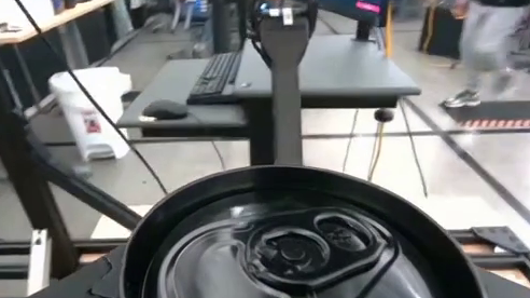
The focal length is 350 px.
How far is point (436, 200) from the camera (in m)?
0.69
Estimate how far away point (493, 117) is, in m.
2.83
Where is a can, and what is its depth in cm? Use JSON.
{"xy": [288, 265], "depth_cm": 6.9}
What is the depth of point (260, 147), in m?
0.93
